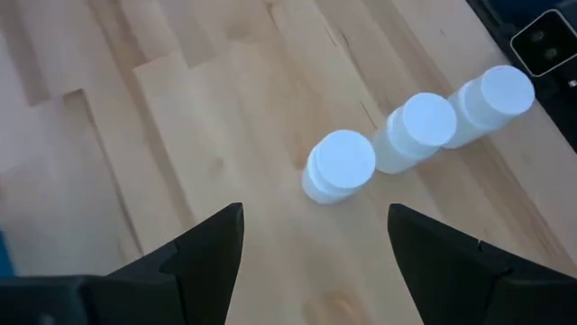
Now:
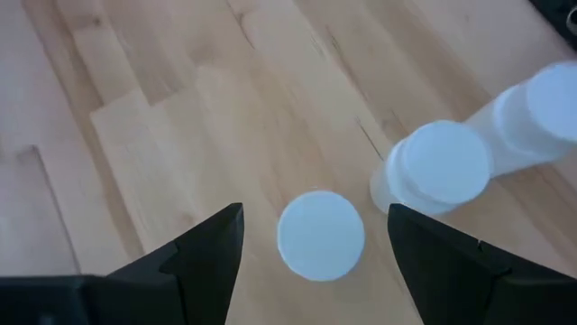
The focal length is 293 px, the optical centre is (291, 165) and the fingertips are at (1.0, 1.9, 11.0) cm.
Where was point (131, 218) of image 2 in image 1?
[171, 161]
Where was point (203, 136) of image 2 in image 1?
[234, 98]
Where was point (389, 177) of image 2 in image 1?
[389, 133]
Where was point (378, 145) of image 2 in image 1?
[373, 118]
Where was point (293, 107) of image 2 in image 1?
[309, 83]
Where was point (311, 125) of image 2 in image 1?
[323, 98]
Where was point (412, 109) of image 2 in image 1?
[399, 93]
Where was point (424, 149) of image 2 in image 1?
[415, 110]
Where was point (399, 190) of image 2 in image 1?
[396, 140]
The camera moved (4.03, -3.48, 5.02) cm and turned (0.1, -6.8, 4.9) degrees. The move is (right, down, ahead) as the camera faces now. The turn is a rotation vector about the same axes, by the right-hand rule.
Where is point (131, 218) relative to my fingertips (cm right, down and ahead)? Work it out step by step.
Same point in image 1: (171, 161)
Lens distortion: small
With the camera's turn undone = (171, 161) rotated by (-0.1, 6.8, -4.9) degrees = (210, 170)
Disparity in x = 210 - 131 = 79 px
Pixels from centre = 210 - 291 = -81 px
Depth = (focal length × move right - pixels from centre × move ahead) / disparity = (293 × 4.03 - (-81) × 5.02) / 79 = (1180.79 - (-406.62)) / 79 = 1587.41 / 79 = 20.1 cm
Right of the camera = (x - centre x) × depth / focal length = (131 - 291) × 20.1 / 293 = -11.0 cm
Down from the camera = (y - centre y) × depth / focal length = (218 - 165) × 20.1 / 293 = 3.6 cm
Offset = (right, down, depth) - fingertips = (-11.0, 3.6, 20.1) - (1.0, 1.9, 11.0) = (-12.0, 1.7, 9.1) cm
Between the fingers? no
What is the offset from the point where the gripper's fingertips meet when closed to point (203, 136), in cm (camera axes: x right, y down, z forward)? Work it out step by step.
Same point in image 1: (234, 98)
Lens distortion: small
With the camera's turn undone = (234, 98) rotated by (-0.1, 6.8, -4.9) degrees = (264, 103)
Disparity in x = 264 - 203 = 61 px
Pixels from centre = 264 - 291 = -27 px
Depth = (focal length × move right - pixels from centre × move ahead) / disparity = (293 × 4.03 - (-27) × 5.02) / 61 = (1180.79 - (-135.54)) / 61 = 1316.33 / 61 = 21.6 cm
Right of the camera = (x - centre x) × depth / focal length = (203 - 291) × 21.6 / 293 = -6.5 cm
Down from the camera = (y - centre y) × depth / focal length = (136 - 165) × 21.6 / 293 = -2.1 cm
Offset = (right, down, depth) - fingertips = (-6.5, -2.1, 21.6) - (1.0, 1.9, 11.0) = (-7.5, -4.0, 10.6) cm
Between the fingers? no
